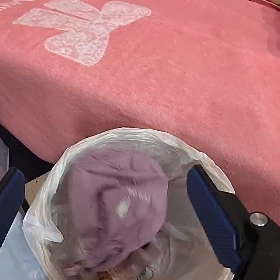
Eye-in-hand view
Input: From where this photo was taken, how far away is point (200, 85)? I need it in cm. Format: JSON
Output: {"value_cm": 39.9}
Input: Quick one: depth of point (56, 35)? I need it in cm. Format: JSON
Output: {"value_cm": 40.3}
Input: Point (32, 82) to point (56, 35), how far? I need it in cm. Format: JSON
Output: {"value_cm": 9.7}
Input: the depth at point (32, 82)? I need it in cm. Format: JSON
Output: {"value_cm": 38.5}
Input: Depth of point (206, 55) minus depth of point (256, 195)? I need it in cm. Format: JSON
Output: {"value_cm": 10.4}
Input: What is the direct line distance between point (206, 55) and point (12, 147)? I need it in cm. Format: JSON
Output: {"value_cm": 49.0}
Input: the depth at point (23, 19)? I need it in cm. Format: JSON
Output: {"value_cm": 42.1}
